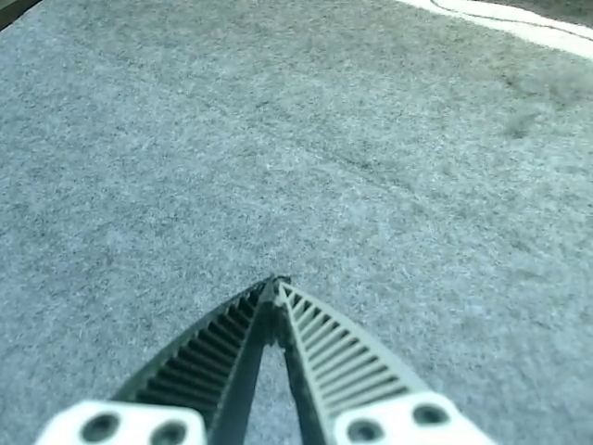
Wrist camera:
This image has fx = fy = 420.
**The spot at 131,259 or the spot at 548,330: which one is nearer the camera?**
The spot at 548,330

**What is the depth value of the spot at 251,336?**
11.1 centimeters

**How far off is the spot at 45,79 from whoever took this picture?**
32.6 centimeters

